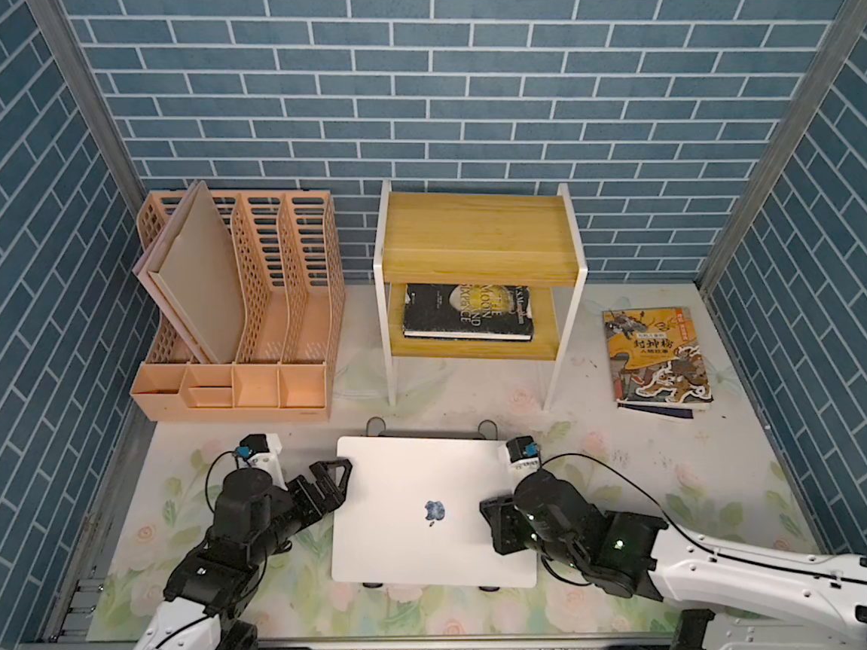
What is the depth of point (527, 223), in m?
0.864
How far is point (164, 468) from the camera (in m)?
0.954
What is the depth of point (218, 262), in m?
1.028
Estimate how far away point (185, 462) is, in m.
0.961
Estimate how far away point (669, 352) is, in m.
1.087
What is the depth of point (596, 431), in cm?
101.0
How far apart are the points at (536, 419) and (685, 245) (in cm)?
52.2
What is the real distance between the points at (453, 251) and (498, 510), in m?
0.365
